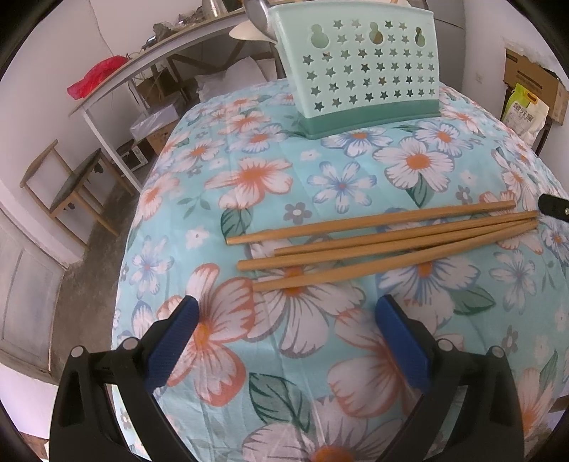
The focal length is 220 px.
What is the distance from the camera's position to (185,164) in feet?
0.671

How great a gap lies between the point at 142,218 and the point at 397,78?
288mm

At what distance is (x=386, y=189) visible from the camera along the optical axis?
0.450ft

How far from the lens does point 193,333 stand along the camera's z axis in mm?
104

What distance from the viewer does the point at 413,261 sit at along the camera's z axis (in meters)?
0.102

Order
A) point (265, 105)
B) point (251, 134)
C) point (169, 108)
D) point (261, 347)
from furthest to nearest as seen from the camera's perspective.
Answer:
point (169, 108)
point (265, 105)
point (251, 134)
point (261, 347)

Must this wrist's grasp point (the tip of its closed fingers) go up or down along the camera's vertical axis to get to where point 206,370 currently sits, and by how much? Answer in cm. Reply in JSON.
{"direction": "down", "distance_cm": 3.1}

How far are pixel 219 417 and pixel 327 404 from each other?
5.1 cm

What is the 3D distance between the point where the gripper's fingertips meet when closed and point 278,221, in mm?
47

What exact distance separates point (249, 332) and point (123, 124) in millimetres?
2186

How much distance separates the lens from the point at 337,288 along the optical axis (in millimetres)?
103

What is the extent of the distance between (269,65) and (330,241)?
141.2cm

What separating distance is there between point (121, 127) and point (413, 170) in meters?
2.158

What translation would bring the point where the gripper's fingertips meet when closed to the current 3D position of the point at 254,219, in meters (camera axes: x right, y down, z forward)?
(-0.020, -0.048, 0.012)

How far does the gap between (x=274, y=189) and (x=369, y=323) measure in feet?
0.361

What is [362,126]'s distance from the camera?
18.5 cm

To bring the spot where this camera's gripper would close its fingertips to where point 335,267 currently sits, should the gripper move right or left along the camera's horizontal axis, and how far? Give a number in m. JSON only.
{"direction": "right", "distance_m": 0.027}

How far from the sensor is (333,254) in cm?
11.2

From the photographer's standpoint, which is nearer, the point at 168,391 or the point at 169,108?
the point at 168,391

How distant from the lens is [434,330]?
0.258 ft

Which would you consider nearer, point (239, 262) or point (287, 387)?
point (287, 387)

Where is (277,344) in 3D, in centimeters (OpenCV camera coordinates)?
(-0.3, 4.8, 9.2)

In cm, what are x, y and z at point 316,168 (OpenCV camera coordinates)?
(2.5, -5.5, 16.3)

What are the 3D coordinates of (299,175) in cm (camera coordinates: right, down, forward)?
(1.2, -4.9, 16.2)

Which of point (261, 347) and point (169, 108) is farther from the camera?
point (169, 108)

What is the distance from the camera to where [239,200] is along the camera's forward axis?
15.4 centimetres

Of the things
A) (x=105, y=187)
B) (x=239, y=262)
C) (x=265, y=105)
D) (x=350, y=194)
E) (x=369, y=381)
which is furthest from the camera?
(x=105, y=187)
